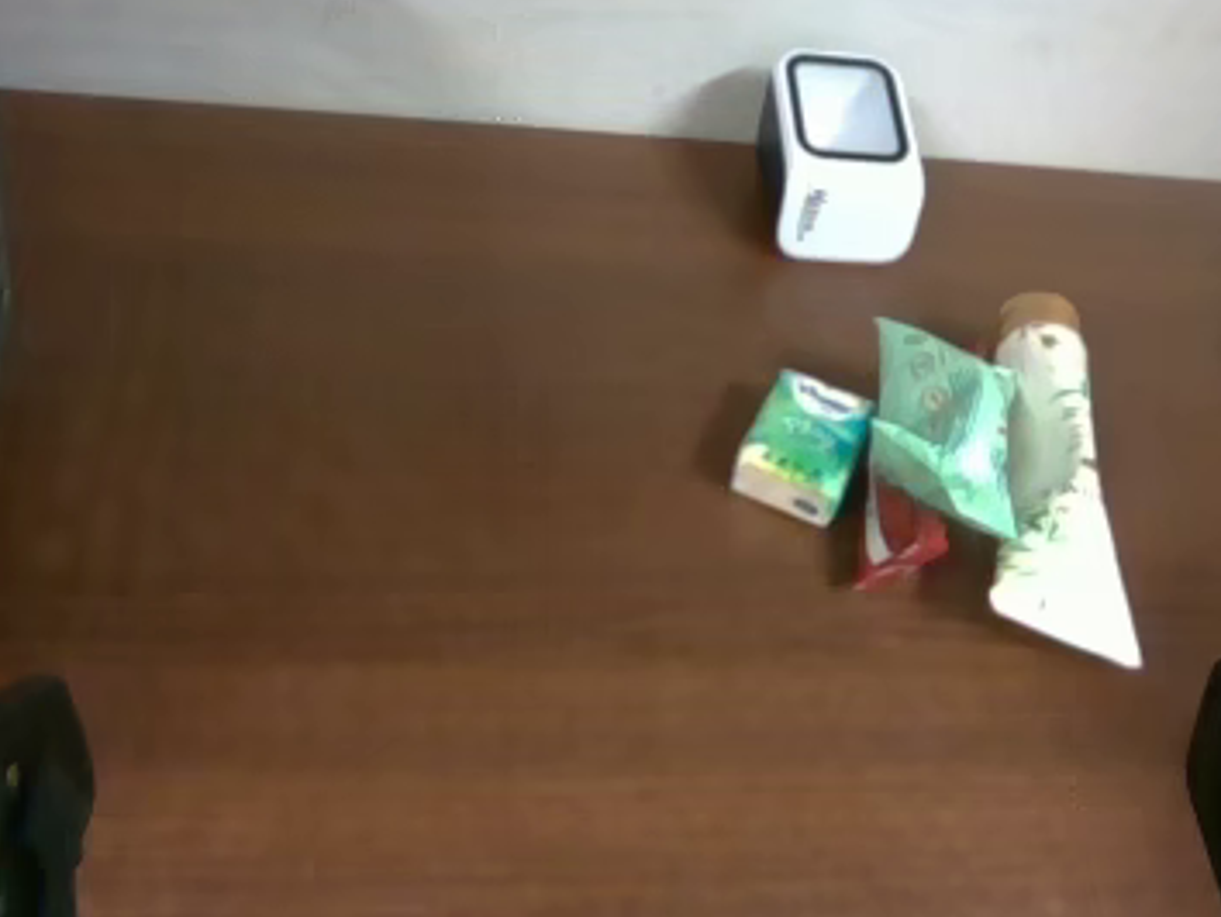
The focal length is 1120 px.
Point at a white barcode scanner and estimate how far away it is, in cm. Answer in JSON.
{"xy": [839, 156], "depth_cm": 69.1}
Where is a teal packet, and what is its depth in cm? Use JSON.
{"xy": [939, 456], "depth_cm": 50.5}
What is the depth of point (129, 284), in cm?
60.4
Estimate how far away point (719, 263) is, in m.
0.699
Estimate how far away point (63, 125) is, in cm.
70.4
